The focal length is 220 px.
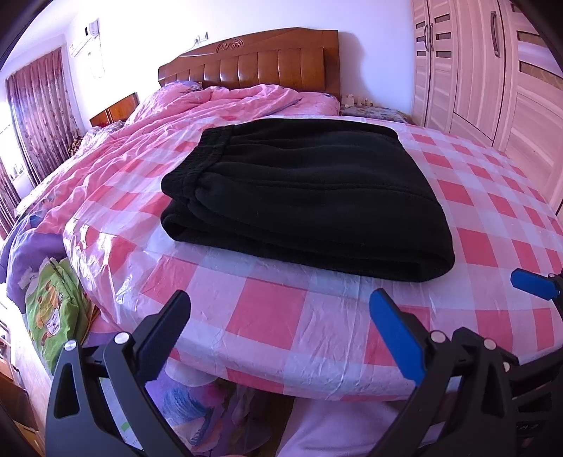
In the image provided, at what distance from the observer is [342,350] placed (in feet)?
0.48

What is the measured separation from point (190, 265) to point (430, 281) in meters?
0.25

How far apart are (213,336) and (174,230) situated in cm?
15.0

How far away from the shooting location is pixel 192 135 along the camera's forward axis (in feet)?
1.70

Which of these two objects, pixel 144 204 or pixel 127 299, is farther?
pixel 144 204

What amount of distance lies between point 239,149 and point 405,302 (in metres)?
0.27

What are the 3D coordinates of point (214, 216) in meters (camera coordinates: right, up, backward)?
(-0.066, 0.016, -0.215)

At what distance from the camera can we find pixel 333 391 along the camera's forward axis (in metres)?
0.14

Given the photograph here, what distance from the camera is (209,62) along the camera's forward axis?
1421mm

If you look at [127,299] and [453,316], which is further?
[127,299]

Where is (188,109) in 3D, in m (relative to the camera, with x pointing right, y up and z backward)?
(-0.570, 0.775, -1.114)

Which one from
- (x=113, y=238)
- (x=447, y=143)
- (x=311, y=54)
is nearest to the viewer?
(x=113, y=238)

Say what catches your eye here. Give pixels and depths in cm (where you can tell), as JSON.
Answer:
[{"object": "wooden headboard", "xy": [260, 60], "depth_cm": 132.8}, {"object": "pink checked bed cover", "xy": [267, 309], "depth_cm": 18.1}, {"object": "green bag", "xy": [52, 309]}, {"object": "crumpled pink duvet", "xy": [197, 113]}]

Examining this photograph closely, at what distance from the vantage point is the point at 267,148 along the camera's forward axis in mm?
267

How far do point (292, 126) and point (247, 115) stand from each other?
2.384 ft

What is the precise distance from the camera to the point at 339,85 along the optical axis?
4.471 ft

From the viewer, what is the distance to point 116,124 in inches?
78.35

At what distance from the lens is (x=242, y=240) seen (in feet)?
0.73
